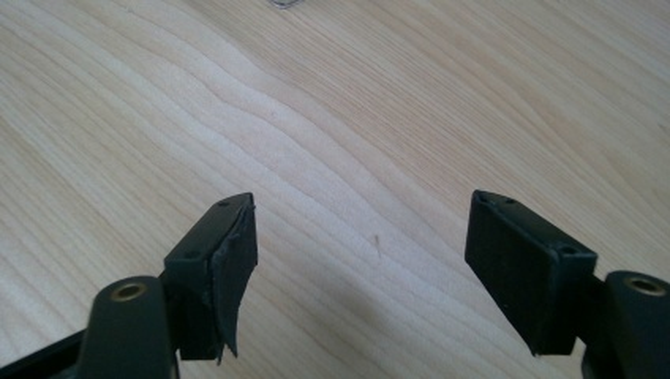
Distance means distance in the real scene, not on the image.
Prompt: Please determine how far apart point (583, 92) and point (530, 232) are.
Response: Approx. 8 inches.

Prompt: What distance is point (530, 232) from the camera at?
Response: Approx. 3 inches.

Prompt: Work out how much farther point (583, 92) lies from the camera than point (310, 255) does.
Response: Approx. 3 inches.

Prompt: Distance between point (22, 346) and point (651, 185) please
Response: Approx. 12 inches.

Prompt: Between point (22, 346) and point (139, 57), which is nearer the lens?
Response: Point (22, 346).

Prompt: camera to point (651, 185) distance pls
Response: Approx. 8 inches.

